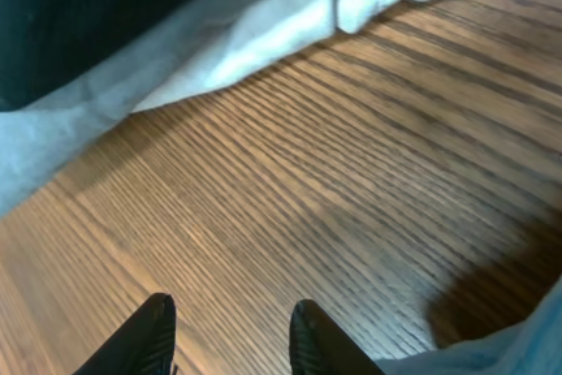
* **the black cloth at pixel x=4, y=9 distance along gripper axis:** 4 centimeters
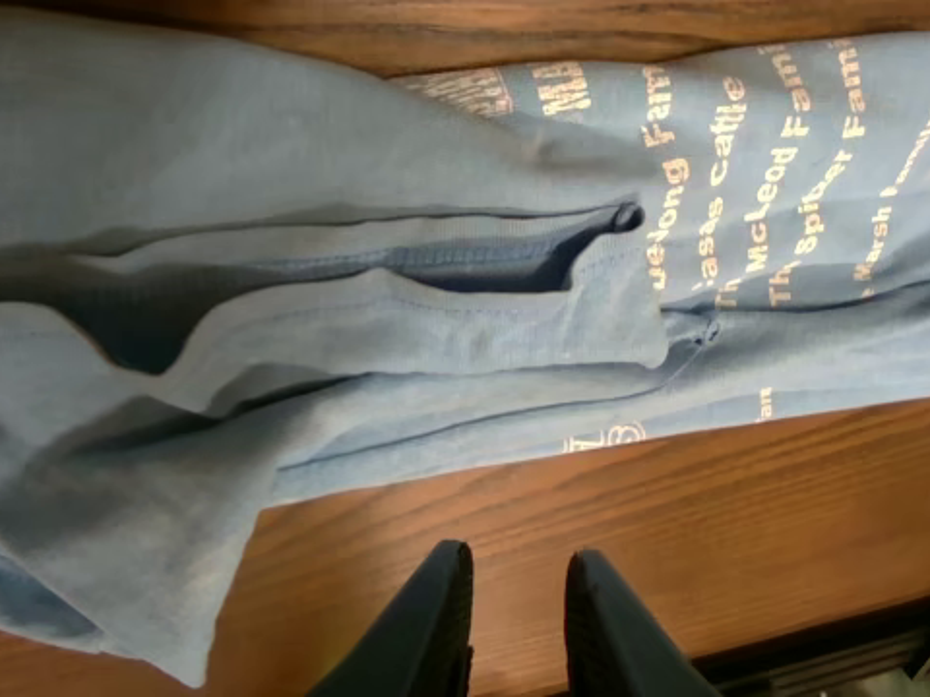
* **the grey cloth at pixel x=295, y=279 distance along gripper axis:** 9 centimeters
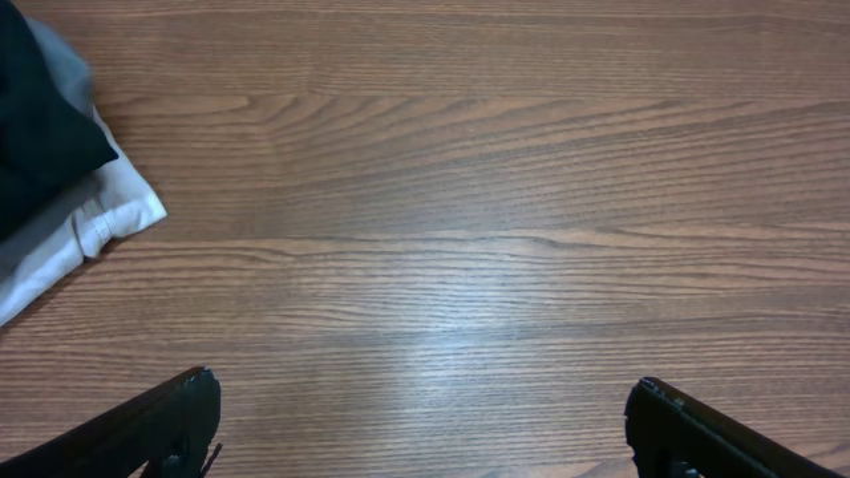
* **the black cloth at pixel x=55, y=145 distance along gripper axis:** 15 centimeters
